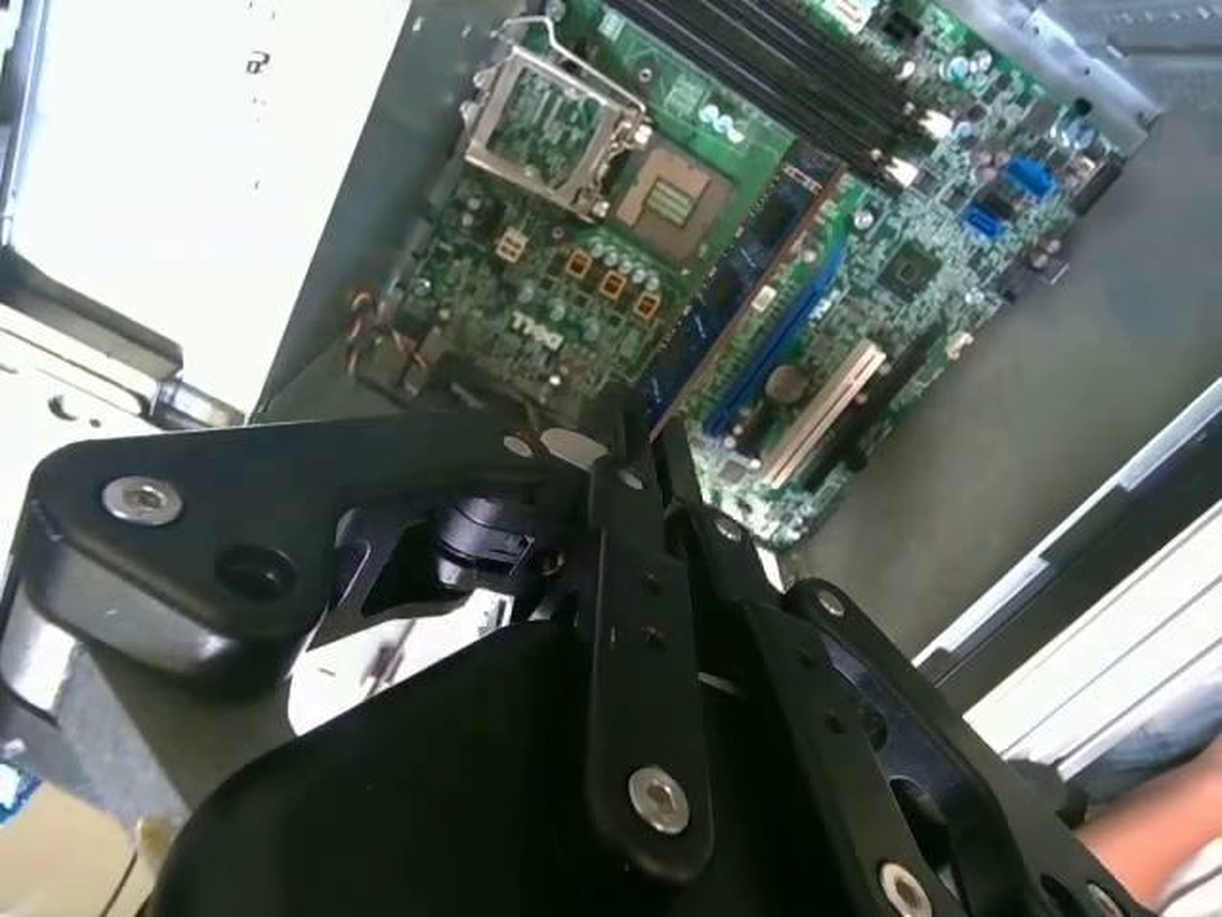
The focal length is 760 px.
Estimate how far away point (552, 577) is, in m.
0.110
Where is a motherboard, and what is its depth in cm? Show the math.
Pixel: (804, 285)
Edges: (473, 97), (956, 360)
Span in pixels = sqrt((956 - 473)^2 + (360 - 97)^2) = 550 px
Physical span ≈ 25.1 cm
Distance = focal length * physical span / span in pixels = 760 * 25.1 / 550 = 34.7 cm
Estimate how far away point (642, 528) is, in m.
0.106
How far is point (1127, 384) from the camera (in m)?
0.268
